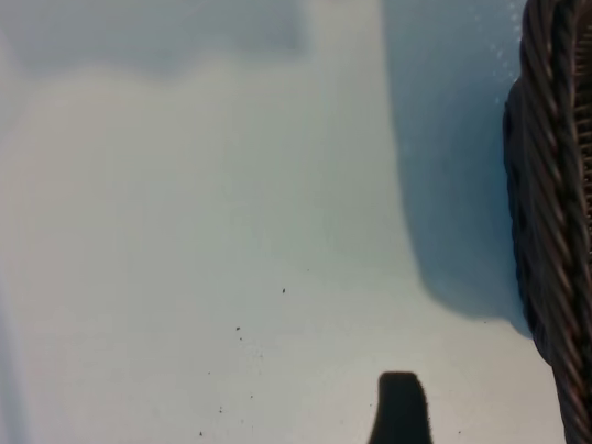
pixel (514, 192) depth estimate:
11 in.
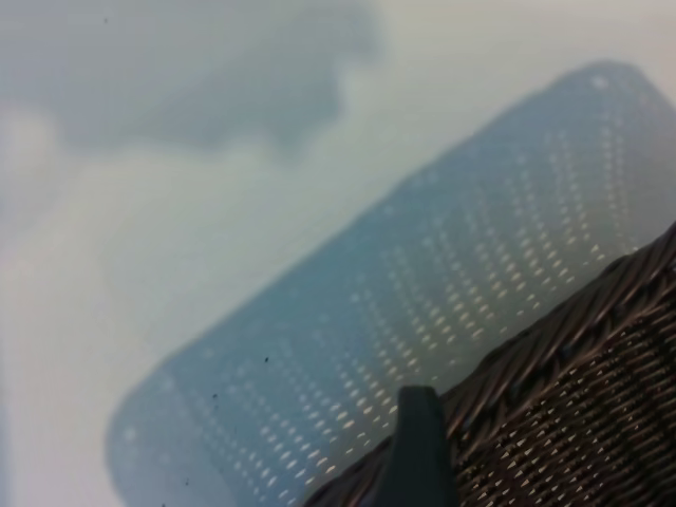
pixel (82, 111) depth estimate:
10 in.
